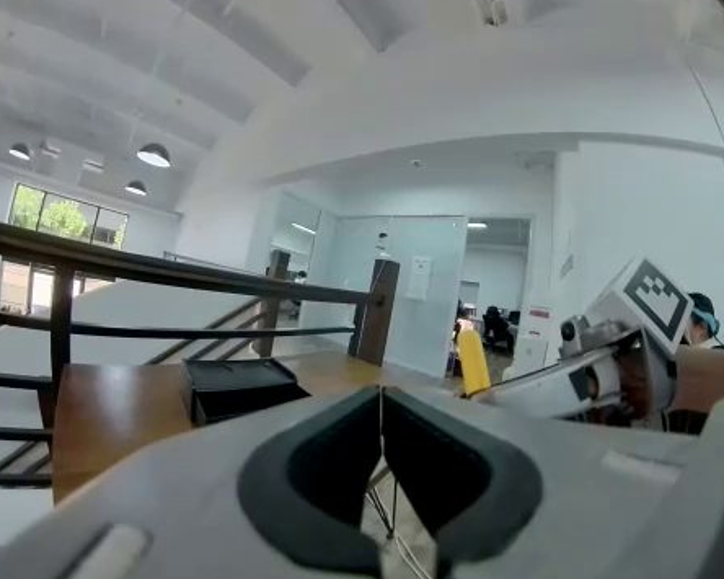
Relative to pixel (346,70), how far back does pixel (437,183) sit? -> Roughly 1.27 m
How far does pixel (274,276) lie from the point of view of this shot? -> Roughly 2.51 m
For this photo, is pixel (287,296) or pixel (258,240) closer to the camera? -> Pixel (287,296)
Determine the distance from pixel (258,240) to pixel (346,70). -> Roughly 2.45 m
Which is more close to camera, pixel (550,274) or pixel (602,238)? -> Pixel (602,238)
